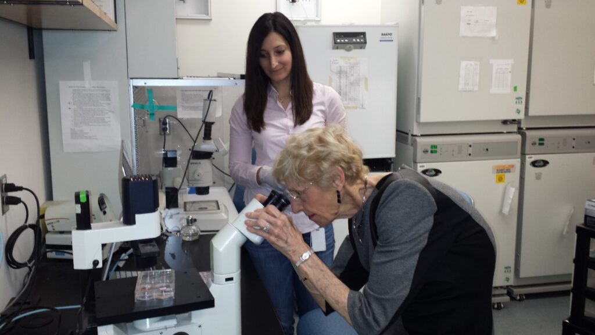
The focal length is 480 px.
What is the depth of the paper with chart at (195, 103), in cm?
272.3
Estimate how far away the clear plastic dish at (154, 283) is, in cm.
105.0
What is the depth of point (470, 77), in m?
2.740
